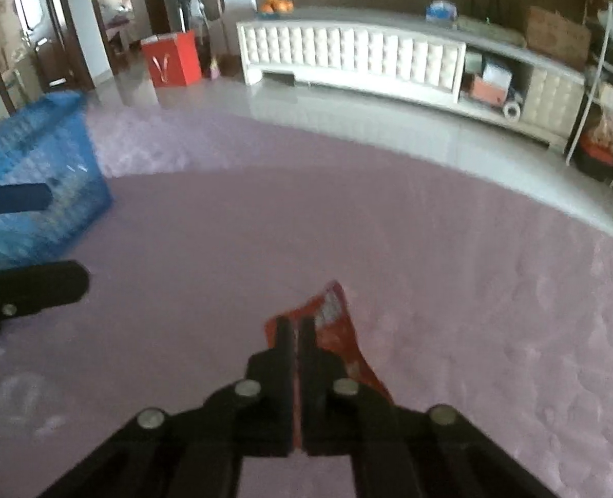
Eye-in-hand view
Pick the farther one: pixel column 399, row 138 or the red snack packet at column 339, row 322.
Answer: pixel column 399, row 138
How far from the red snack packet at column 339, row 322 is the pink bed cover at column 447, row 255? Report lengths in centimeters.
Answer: 11.1 cm
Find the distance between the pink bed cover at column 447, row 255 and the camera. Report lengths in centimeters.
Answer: 23.8 cm
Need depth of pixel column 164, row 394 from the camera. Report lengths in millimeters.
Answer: 177 mm
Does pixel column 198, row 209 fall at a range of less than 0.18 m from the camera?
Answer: no
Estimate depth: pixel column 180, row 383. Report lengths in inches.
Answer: 7.2 in
